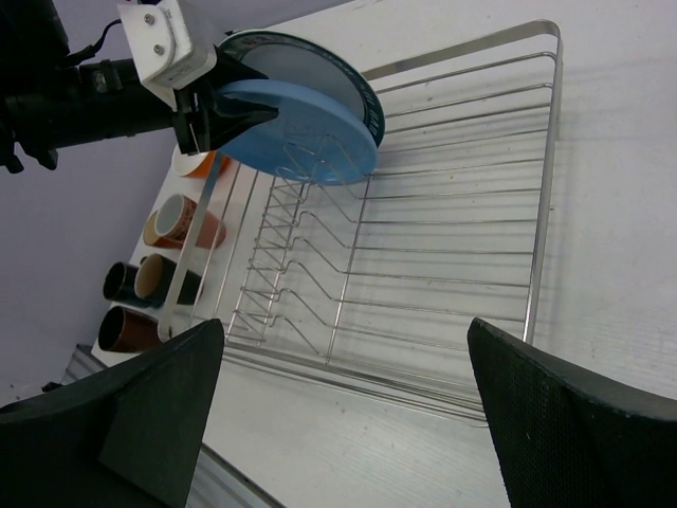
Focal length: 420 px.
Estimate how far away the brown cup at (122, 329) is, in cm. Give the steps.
True size ≈ 8.3 cm
Opposite edges: (99, 329), (157, 329)
Size in pixels = 157 − 99 = 58 px
Depth = focal length × true size ÷ size in pixels = 420 × 8.3 ÷ 58 = 60.1 cm
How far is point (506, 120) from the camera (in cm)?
43.2
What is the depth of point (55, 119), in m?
0.30
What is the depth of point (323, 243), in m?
0.52
